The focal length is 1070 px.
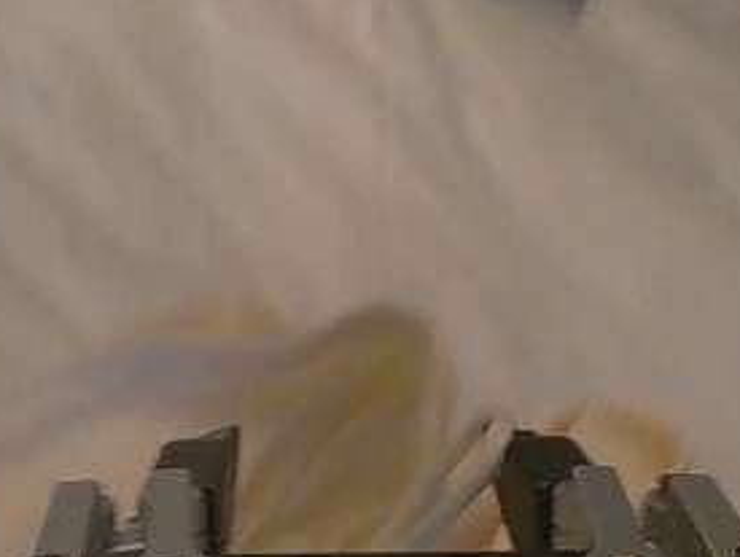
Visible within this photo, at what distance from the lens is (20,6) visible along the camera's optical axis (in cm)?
55.1

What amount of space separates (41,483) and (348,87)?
0.362m

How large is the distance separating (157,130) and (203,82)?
0.064m

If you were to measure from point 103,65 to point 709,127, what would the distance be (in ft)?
2.053

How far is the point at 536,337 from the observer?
0.594m

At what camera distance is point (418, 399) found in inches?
18.49

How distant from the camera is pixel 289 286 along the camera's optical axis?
507mm

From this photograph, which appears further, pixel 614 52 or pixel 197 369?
pixel 614 52

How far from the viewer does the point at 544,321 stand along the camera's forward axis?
0.608 metres

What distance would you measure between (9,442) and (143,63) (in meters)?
0.271

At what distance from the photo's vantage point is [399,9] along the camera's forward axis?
0.803 meters

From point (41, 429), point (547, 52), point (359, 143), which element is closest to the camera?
point (41, 429)

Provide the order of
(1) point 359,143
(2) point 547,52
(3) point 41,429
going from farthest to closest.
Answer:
1. (2) point 547,52
2. (1) point 359,143
3. (3) point 41,429

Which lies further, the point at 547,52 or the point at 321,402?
the point at 547,52

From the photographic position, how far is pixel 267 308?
1.606 feet

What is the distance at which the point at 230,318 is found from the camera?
473 mm

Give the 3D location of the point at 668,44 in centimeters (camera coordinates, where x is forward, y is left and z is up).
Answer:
(114.9, -32.1, 25.3)

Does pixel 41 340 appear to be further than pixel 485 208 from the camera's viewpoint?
No

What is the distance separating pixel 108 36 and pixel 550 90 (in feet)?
1.302

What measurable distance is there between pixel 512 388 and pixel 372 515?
170mm

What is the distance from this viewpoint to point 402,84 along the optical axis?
0.706 metres

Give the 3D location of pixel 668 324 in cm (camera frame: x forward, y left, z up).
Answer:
(67.4, -18.5, -2.8)

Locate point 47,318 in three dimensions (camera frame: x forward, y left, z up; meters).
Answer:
(0.419, 0.129, -0.016)
